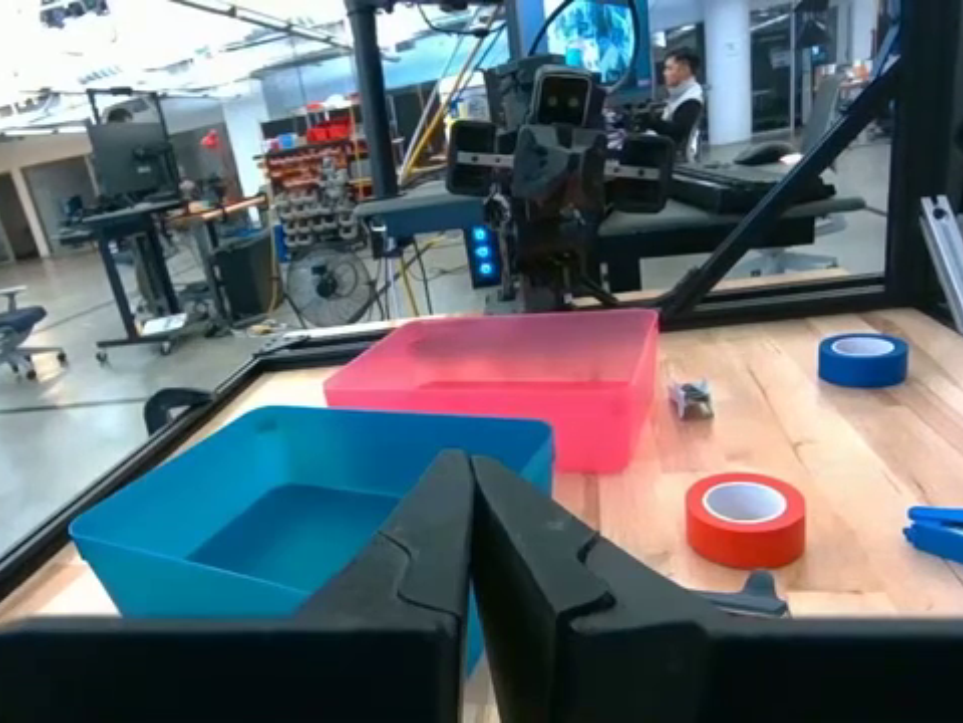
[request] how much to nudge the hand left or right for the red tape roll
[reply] right 18.2 cm
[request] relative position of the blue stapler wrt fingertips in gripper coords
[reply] right 26.3 cm, down 13.1 cm and forward 17.6 cm
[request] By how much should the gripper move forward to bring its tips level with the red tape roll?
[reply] about 22.5 cm
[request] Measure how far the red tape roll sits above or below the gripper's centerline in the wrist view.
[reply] down 14.7 cm
